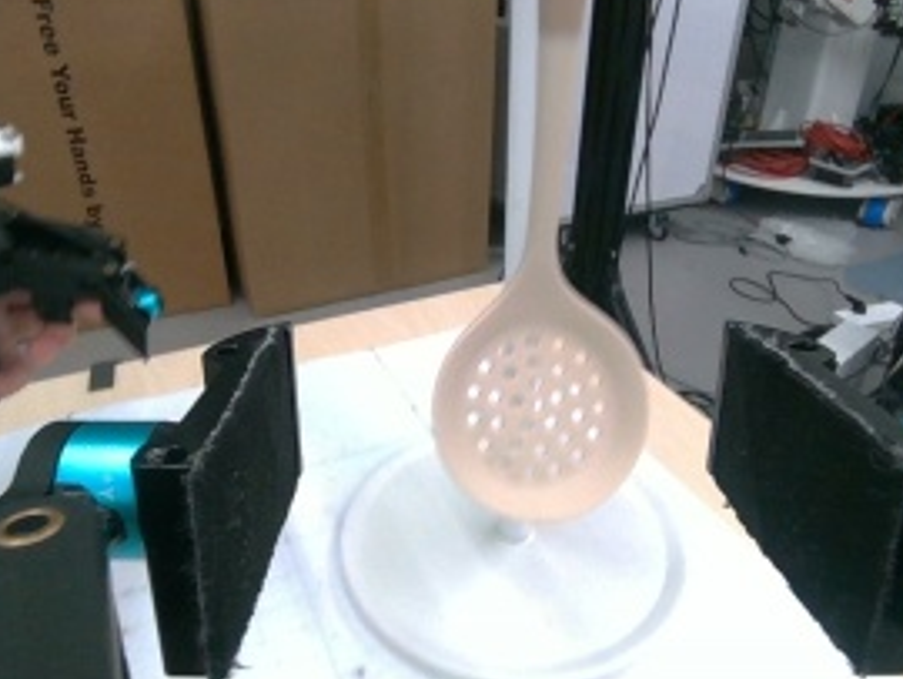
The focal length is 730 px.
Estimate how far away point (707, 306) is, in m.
2.101
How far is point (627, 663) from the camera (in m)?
0.367
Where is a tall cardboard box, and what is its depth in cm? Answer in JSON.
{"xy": [346, 35], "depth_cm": 177.6}
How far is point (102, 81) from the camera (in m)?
1.677
